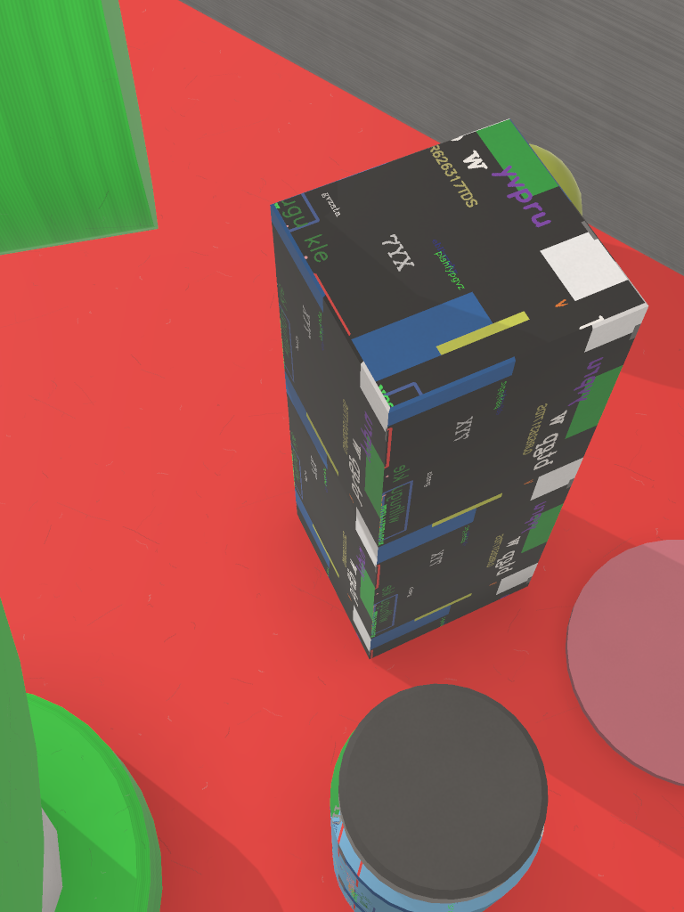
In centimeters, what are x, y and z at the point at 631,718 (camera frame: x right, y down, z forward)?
(11.3, 10.2, 41.6)

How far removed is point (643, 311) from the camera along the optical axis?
0.271 meters

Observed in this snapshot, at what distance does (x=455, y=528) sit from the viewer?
0.345 m

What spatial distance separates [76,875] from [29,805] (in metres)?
0.110

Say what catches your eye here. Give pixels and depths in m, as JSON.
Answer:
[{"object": "jar", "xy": [435, 803], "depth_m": 0.278}]

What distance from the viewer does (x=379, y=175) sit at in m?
0.289

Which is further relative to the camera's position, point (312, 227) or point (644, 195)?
point (644, 195)

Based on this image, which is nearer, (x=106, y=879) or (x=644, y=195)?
(x=106, y=879)

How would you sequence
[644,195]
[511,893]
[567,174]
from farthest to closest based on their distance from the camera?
[644,195] → [567,174] → [511,893]

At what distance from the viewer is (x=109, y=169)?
0.573 ft

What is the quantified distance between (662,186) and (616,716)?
656 millimetres

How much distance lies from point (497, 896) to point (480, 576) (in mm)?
138

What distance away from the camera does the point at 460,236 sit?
11.00 inches

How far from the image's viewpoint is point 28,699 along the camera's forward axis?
0.389 metres

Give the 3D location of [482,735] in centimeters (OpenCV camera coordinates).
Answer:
(3.8, 7.5, 28.7)

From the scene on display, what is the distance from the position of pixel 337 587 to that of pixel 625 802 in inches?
5.41

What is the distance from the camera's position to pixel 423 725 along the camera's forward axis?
0.944 ft

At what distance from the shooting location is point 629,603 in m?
0.438
